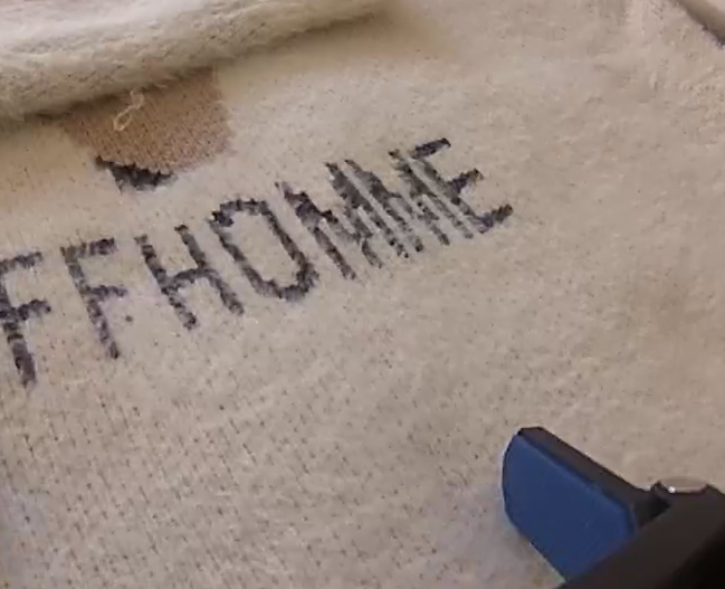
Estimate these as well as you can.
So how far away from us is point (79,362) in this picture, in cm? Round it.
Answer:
I'd say 16 cm.
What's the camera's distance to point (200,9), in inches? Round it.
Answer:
Point (200,9) sits about 9 in away.
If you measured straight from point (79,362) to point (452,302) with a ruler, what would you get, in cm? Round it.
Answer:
Just about 8 cm.
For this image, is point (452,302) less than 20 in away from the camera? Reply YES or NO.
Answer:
YES
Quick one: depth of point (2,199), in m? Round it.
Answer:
About 0.18 m from the camera.
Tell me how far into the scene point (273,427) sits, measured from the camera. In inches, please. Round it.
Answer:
The depth is 6 in.
